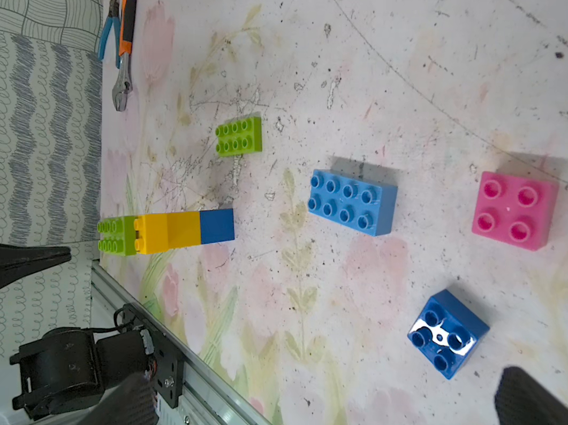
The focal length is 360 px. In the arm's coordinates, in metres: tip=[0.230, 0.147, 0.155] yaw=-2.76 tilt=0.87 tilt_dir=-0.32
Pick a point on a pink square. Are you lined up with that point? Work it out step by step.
Pink square: pixel (513, 211)
Going straight down, the gripper lands at: (497, 294)
Offset right in the image ≈ 0.014 m
Offset up in the image ≈ 0.044 m
Image right, in the arm's axes = (cos(yaw), sin(yaw)) = (cos(-2.76), sin(-2.76)) = (-0.928, -0.372)
Image up, in the arm's axes = (-sin(yaw), cos(yaw)) = (0.372, -0.928)
Move = offset right × image right + offset up × image up = 0.014 × (-0.928, -0.372) + 0.044 × (0.372, -0.928) = (0.003, -0.046) m
Goal = tip + move = (0.230, 0.147) + (0.003, -0.046) = (0.233, 0.101) m
Length of the move = √(0.003² + (-0.046)²) = 0.046 m
Lined up (within 0.02 m)? 0.046 ≥ 0.02, so no
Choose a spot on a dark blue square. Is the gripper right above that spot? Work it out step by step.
Dark blue square: pixel (449, 334)
Going straight down, the gripper lands at: (497, 294)
Offset right in the image ≈ -0.020 m
Offset up in the image ≈ -0.020 m
Image right, in the arm's axes = (cos(yaw), sin(yaw)) = (cos(-2.76), sin(-2.76)) = (-0.928, -0.372)
Image up, in the arm's axes = (-sin(yaw), cos(yaw)) = (0.372, -0.928)
Move = offset right × image right + offset up × image up = -0.020 × (-0.928, -0.372) + (-0.020) × (0.372, -0.928) = (0.011, 0.026) m
Goal = tip + move = (0.230, 0.147) + (0.011, 0.026) = (0.241, 0.173) m
Length of the move = √(0.011² + 0.026²) = 0.028 m
Lined up (within 0.02 m)? 0.028 ≥ 0.02, so no
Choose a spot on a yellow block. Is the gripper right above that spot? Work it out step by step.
Yellow block: pixel (168, 232)
Going straight down, the gripper lands at: (497, 294)
Offset right in the image ≈ -0.250 m
Offset up in the image ≈ 0.024 m
Image right, in the arm's axes = (cos(yaw), sin(yaw)) = (cos(-2.76), sin(-2.76)) = (-0.928, -0.372)
Image up, in the arm's axes = (-sin(yaw), cos(yaw)) = (0.372, -0.928)
Move = offset right × image right + offset up × image up = -0.250 × (-0.928, -0.372) + 0.024 × (0.372, -0.928) = (0.241, 0.071) m
Goal = tip + move = (0.230, 0.147) + (0.241, 0.071) = (0.471, 0.218) m
Length of the move = √(0.241² + 0.071²) = 0.251 m
Lined up (within 0.02 m)? 0.251 ≥ 0.02, so no
